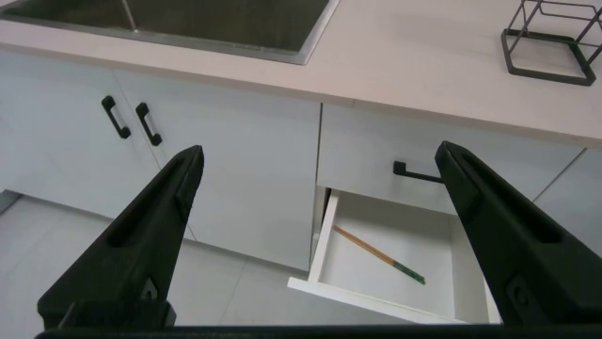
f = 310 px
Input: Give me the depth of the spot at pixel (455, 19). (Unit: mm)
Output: 668 mm.
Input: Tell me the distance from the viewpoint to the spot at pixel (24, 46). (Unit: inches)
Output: 22.3 in.
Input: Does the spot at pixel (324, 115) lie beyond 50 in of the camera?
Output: No.
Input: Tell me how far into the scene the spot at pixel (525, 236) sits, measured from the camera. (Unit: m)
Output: 0.081 m.
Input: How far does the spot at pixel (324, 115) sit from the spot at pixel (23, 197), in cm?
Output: 138.0 cm.
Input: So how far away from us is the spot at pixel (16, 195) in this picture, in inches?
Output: 48.5 in.
